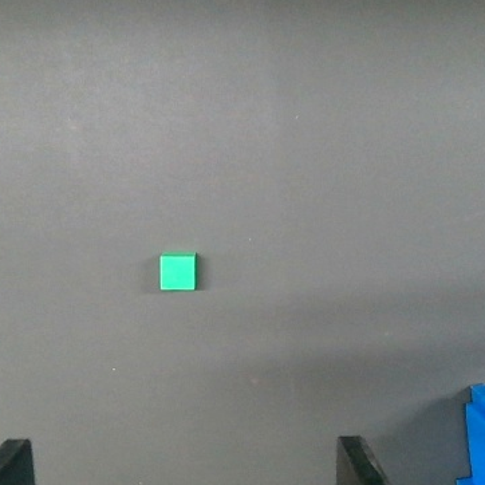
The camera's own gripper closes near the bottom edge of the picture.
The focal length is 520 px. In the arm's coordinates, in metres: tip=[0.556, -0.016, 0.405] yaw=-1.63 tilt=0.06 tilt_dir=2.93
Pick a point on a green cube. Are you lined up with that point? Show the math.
Green cube: at (178, 264)
Going straight down, the gripper lands at: (213, 279)
Error right in the image ≈ -0.034 m
Error up in the image ≈ 0.021 m
Image right, in the arm's axes = (cos(yaw), sin(yaw)) = (cos(-1.63), sin(-1.63)) = (-0.059, -0.998)
Image up, in the arm's axes = (-sin(yaw), cos(yaw)) = (0.998, -0.059)
Move = error right × image right + error up × image up = -0.034 × (-0.059, -0.998) + 0.021 × (0.998, -0.059) = (0.023, 0.033) m
Goal = tip + move = (0.556, -0.016) + (0.023, 0.033) = (0.579, 0.017) m
Length of the move = √(0.023² + 0.033²) = 0.040 m
Lined up (within 0.02 m)? 0.040 ≥ 0.02, so no
